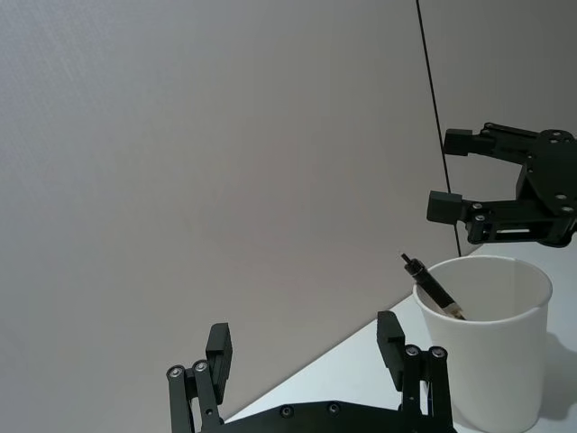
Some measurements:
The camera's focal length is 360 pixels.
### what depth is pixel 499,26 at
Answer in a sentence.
It's roughly 466mm from the lens.

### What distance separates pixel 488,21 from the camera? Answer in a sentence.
Its depth is about 455mm.

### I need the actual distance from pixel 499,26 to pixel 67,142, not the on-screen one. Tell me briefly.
About 524mm apart.

